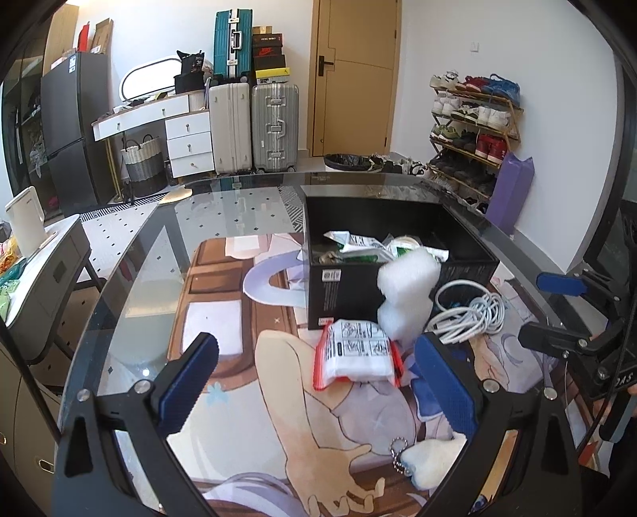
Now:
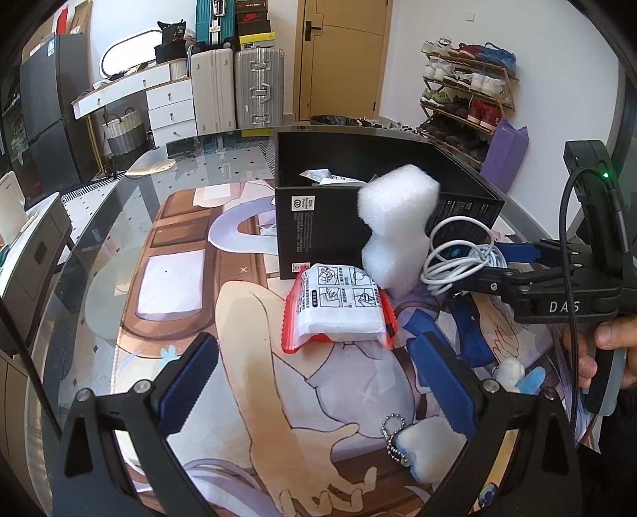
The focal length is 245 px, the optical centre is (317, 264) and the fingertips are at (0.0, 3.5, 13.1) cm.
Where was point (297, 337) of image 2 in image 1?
[325, 379]
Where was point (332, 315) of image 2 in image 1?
[353, 362]
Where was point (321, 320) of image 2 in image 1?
[344, 366]
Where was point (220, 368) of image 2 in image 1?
[260, 400]
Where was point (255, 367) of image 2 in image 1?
[290, 401]
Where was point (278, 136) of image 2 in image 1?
[306, 201]
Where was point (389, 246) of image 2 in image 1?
[399, 310]
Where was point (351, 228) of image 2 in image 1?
[369, 291]
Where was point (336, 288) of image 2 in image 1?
[356, 341]
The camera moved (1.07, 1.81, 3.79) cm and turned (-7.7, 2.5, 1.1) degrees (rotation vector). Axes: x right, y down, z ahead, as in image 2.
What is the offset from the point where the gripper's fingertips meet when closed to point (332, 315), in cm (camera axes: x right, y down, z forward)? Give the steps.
In image 1: (353, 362)
Lens distortion: too large to triangulate
Estimated depth ≈ 13.0 cm
Right of the camera = (x - centre x) * depth / focal length = (332 - 317) * 13.0 / 245 = 0.8 cm
Down from the camera = (y - centre y) * depth / focal length = (315 - 264) * 13.0 / 245 = 2.7 cm
Offset = (right, down, depth) - fingertips = (0.8, 2.7, 13.0) - (0.0, 3.5, 13.1) = (0.8, -0.8, -0.1) cm
If I closed now, would that point be between the fingertips? yes
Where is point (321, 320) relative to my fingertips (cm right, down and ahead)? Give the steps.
In image 1: (344, 366)
Lens distortion: too large to triangulate
Estimated depth ≈ 12.7 cm
Right of the camera = (x - centre x) * depth / focal length = (321 - 317) * 12.7 / 245 = 0.2 cm
Down from the camera = (y - centre y) * depth / focal length = (320 - 264) * 12.7 / 245 = 2.9 cm
Offset = (right, down, depth) - fingertips = (0.2, 2.9, 12.7) - (0.0, 3.5, 13.1) = (0.2, -0.6, -0.4) cm
If I closed now, would that point be between the fingertips? yes
